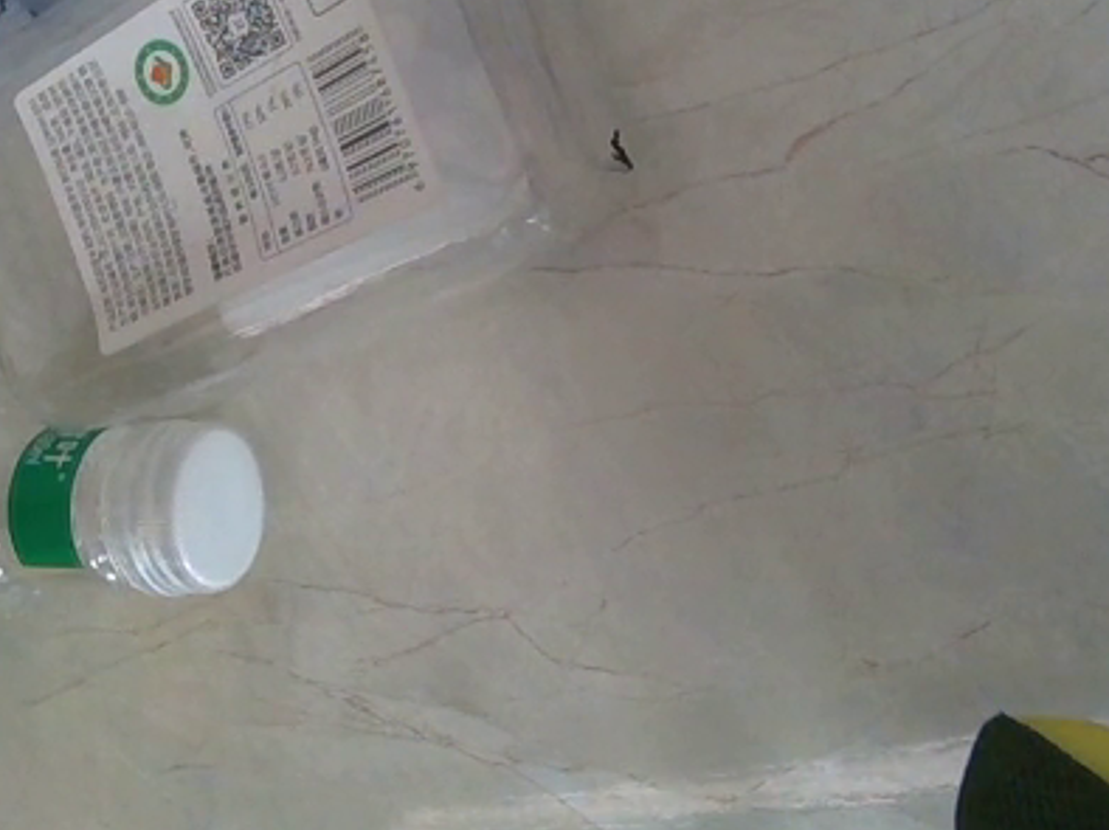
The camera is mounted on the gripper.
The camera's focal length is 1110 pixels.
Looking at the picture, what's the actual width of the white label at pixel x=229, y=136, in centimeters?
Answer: About 5.8 centimeters.
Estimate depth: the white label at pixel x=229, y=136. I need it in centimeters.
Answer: About 21.5 centimeters.
